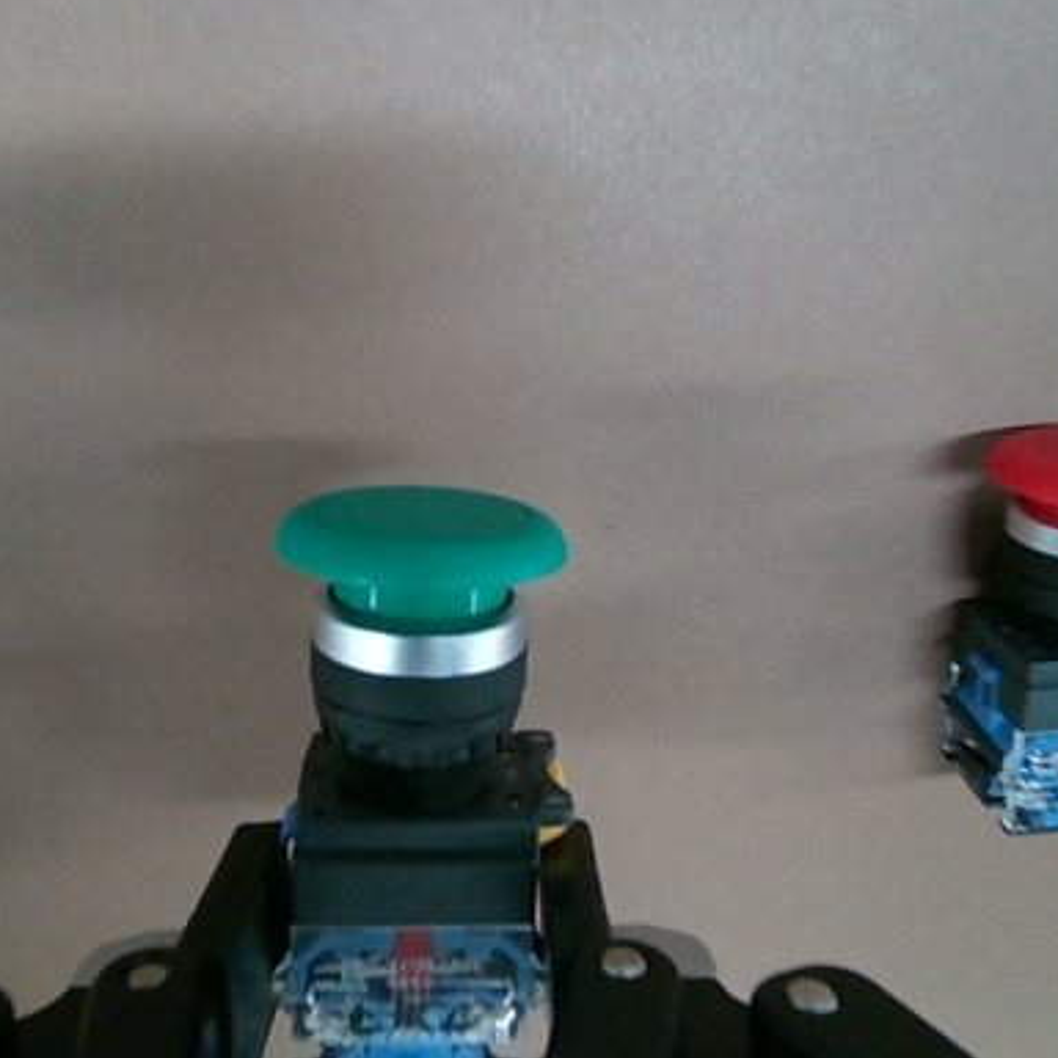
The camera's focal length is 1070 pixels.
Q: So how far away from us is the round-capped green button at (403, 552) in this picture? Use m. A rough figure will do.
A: 0.13 m
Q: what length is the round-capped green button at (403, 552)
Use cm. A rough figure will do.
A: 4 cm
